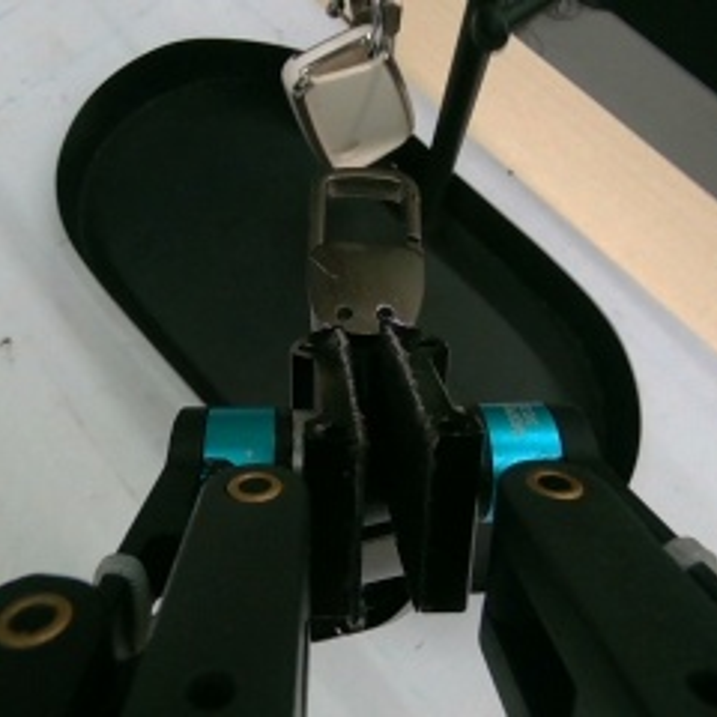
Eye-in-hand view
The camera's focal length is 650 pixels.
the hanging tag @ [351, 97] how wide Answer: 3.9 cm
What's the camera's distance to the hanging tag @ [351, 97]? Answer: 22.9 cm
